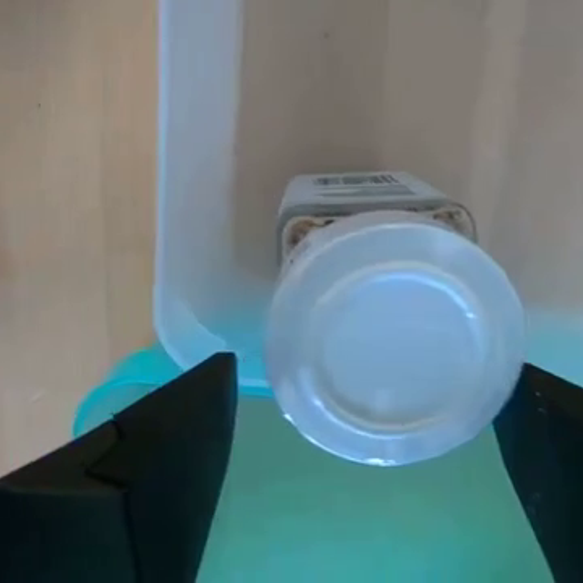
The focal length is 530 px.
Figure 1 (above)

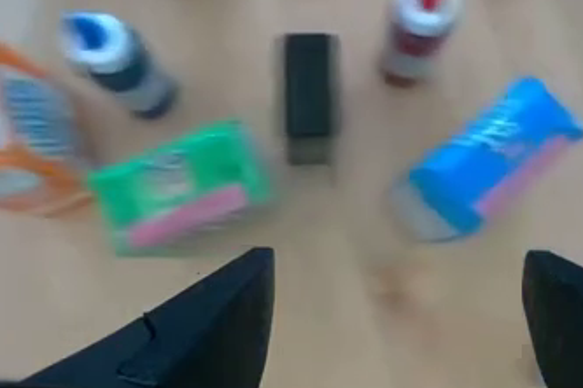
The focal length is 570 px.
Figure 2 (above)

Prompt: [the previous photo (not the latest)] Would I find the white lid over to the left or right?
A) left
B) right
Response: B)

